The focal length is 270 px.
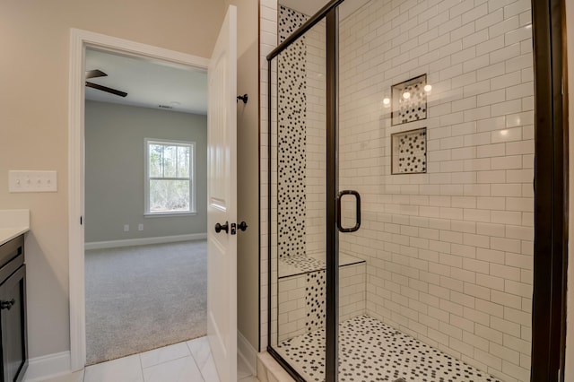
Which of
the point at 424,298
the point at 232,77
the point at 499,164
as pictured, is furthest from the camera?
the point at 424,298

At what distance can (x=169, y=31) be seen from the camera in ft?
6.57

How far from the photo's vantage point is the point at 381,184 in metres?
2.40

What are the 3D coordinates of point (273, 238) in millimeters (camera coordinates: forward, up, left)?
(1804, -316, 86)

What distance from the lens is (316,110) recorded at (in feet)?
6.04

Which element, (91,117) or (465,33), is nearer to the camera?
(465,33)

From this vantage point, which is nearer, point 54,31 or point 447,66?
point 54,31

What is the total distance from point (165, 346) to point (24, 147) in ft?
5.26

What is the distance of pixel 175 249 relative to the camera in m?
5.05

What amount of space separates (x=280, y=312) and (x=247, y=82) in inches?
61.7

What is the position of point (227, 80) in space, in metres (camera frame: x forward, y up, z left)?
(1.49, 0.60, 0.32)

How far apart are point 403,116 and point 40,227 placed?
269cm

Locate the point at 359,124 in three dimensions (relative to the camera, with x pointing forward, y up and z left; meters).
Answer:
(2.29, 0.56, -0.60)

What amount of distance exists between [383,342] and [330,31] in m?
2.08

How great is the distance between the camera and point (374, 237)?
93.8 inches

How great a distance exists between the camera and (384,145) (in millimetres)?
2400

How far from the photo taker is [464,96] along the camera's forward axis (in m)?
1.89

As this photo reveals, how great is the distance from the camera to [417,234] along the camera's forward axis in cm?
218

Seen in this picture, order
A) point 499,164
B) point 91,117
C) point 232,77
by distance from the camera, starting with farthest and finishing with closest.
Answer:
point 91,117
point 499,164
point 232,77

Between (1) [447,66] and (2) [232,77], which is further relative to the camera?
(1) [447,66]

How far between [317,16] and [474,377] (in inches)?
89.8

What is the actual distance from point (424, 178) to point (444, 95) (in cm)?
63

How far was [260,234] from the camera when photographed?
1.74m
